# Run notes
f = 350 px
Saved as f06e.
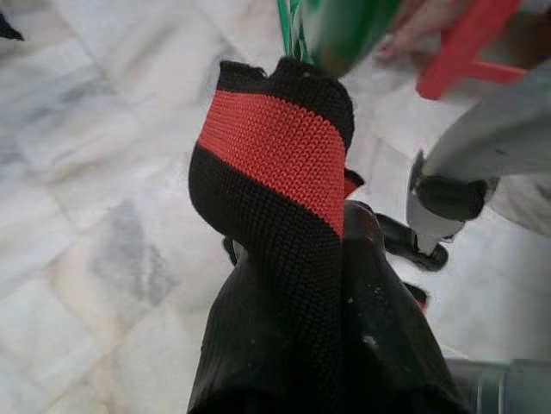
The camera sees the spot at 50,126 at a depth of 88.5 cm.
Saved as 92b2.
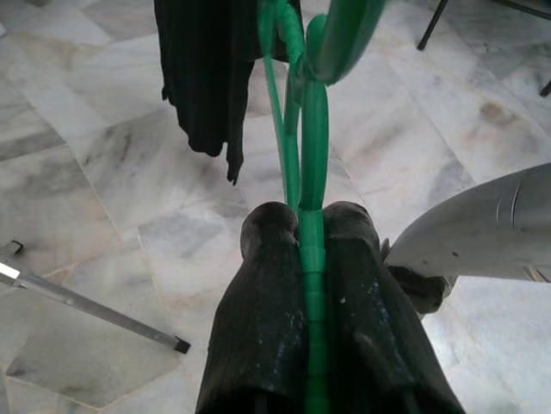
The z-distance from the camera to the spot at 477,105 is 104.5 cm.
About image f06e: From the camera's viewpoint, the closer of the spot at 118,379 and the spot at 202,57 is the spot at 118,379.
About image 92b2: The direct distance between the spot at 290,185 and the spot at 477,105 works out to 115.6 cm.
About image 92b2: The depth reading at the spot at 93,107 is 97.3 cm.
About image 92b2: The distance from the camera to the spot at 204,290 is 77.3 cm.
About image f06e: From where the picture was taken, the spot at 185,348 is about 71.2 cm away.
